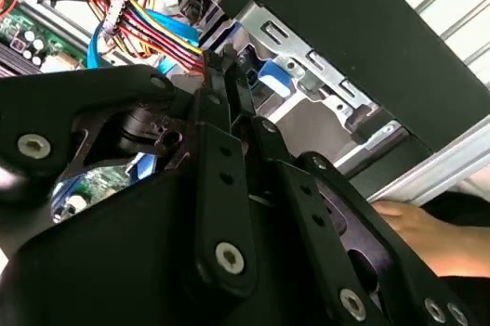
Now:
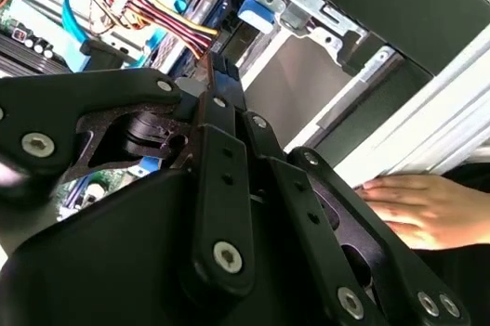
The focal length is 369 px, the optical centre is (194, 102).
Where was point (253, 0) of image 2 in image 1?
[274, 64]
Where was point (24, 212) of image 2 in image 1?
on the gripper
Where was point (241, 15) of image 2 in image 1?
[260, 77]
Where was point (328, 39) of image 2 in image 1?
[340, 106]
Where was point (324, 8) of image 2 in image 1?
[343, 83]
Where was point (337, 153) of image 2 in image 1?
hidden
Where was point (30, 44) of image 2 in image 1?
[28, 55]
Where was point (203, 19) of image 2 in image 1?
hidden
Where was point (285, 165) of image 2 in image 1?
on the gripper
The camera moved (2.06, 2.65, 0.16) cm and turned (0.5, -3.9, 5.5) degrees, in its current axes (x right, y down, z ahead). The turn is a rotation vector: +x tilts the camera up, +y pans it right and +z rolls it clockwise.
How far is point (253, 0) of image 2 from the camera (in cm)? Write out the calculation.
Same point in image 1: (274, 64)
Lens distortion: small
With the camera's turn undone = (274, 64) rotated by (-0.5, 3.9, -5.5) degrees = (297, 58)
Parallax in y = 58 - 0 = 58 px
Pixels from centre = 58 - 102 = -44 px
Depth = (focal length * move down - pixels from centre * move ahead) / parallax = (369 * 2.65 - (-44) * 0.16) / 58 = (977.85 - (-7.04)) / 58 = 984.89 / 58 = 17.0 cm
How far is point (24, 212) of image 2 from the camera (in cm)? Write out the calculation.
Same point in image 1: it moves with the camera, so can't triangulate
Depth by eye ≈ 7.0 cm
